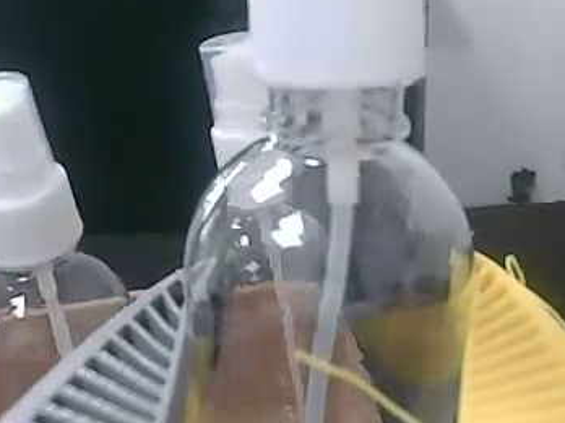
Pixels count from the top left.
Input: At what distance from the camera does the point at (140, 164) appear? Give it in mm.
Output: around 556 mm
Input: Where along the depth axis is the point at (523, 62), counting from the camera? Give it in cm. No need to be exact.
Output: around 136 cm
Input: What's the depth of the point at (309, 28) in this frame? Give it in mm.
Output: around 85 mm
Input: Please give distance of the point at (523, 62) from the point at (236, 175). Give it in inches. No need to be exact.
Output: around 54 in
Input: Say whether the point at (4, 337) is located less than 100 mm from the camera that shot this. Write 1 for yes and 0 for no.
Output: 0
